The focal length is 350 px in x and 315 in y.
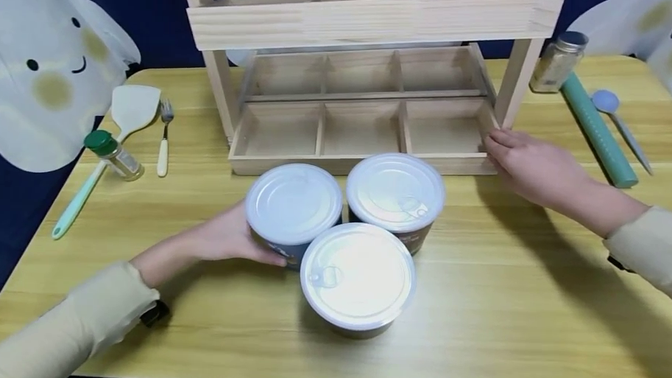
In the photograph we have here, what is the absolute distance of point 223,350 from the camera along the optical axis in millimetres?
401

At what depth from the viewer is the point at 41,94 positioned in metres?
0.509

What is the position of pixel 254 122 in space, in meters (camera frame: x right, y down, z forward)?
(-0.144, -0.129, 0.591)

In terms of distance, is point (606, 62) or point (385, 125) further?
point (606, 62)

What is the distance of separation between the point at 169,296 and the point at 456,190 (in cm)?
42.0

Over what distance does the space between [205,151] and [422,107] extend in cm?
37.4

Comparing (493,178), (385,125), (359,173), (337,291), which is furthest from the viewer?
(385,125)

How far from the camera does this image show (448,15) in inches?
14.12

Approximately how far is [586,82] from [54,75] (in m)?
0.896

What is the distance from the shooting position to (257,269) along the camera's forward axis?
449mm

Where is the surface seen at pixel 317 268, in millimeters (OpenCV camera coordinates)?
(-18, 83, 330)

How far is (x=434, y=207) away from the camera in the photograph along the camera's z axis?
36.1 centimetres

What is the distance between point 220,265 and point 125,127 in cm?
35.8

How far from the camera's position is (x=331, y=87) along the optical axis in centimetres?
66.4

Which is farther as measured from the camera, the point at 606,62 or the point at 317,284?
the point at 606,62

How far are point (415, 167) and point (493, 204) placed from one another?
7.20 inches

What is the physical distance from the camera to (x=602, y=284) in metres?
0.427

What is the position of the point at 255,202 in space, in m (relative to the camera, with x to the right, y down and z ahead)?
(-0.086, 0.016, 0.368)

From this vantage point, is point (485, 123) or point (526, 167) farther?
point (485, 123)

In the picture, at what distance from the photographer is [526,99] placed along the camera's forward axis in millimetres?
601

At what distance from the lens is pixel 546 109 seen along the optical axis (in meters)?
0.586

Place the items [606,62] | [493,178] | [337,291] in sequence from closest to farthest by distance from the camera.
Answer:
[337,291], [493,178], [606,62]

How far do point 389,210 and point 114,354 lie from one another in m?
0.366
